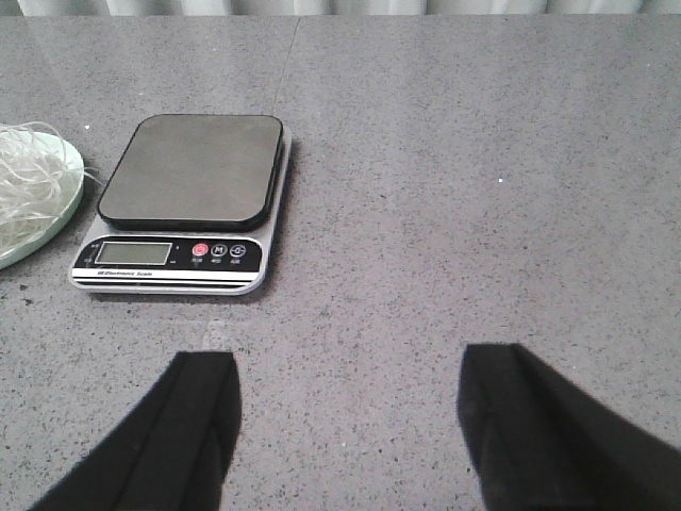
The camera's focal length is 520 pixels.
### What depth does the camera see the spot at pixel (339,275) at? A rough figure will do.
408 mm

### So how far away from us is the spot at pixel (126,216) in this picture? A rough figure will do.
410 mm

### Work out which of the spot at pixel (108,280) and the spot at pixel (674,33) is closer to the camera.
the spot at pixel (108,280)

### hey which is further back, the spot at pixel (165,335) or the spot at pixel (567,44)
the spot at pixel (567,44)

